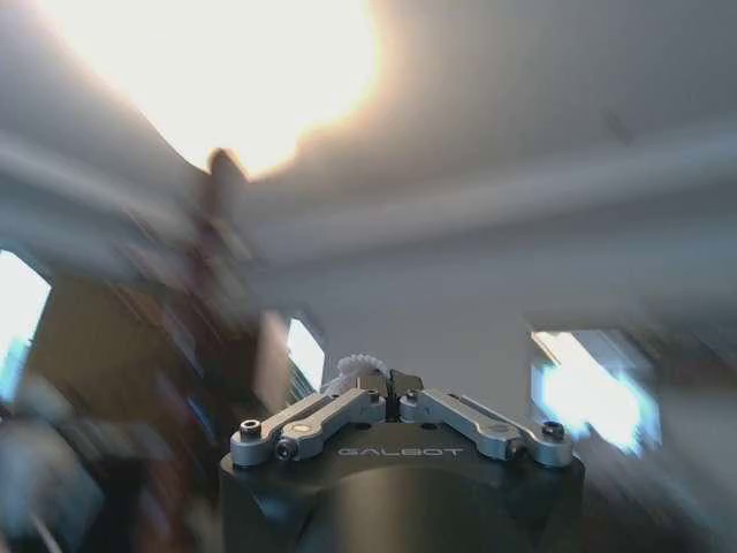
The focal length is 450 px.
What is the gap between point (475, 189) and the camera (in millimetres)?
2519

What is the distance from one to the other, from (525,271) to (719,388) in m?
1.12

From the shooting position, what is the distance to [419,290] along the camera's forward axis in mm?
3107

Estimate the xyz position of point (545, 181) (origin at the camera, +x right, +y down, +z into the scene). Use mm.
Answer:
(948, -506, 2320)

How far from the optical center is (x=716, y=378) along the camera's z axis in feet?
7.29

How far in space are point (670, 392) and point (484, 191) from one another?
1448mm

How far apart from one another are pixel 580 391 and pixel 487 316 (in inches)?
26.81

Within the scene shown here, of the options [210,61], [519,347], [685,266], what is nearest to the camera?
[210,61]

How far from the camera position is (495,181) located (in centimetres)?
245.0

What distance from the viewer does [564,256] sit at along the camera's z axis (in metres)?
2.63

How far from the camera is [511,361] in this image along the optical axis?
2741mm

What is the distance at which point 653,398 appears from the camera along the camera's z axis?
7.819 feet

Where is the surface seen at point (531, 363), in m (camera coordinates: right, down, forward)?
(1.008, 0.503, 2.670)

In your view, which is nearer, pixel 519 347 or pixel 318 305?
pixel 519 347

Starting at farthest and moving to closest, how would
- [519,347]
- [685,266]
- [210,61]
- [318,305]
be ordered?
[318,305] → [519,347] → [685,266] → [210,61]

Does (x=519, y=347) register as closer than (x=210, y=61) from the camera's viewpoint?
No

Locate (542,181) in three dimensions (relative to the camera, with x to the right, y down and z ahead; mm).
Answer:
(938, -507, 2326)

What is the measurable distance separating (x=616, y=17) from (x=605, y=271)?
1.42 meters

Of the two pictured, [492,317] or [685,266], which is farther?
[492,317]

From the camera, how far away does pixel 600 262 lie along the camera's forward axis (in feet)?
8.31

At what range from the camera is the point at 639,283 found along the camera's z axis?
2.44 metres

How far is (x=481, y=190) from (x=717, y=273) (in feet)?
4.09

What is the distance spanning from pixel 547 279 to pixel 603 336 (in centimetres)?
44.6
